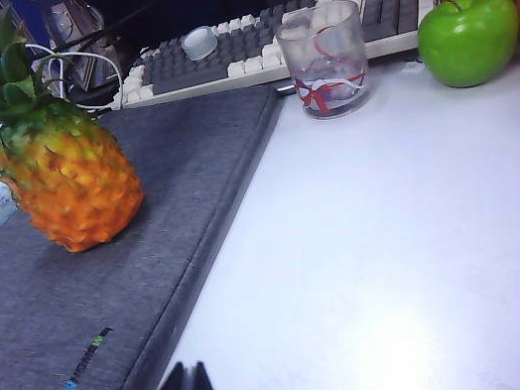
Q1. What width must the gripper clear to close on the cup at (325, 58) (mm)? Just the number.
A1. 72

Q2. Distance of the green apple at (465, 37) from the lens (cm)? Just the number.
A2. 37.3

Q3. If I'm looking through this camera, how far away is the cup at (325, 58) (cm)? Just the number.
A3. 41.7

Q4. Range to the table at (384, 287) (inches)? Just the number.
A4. 11.3

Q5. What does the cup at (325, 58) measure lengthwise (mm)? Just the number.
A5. 114

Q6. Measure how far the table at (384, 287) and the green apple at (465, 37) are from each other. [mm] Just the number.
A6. 228

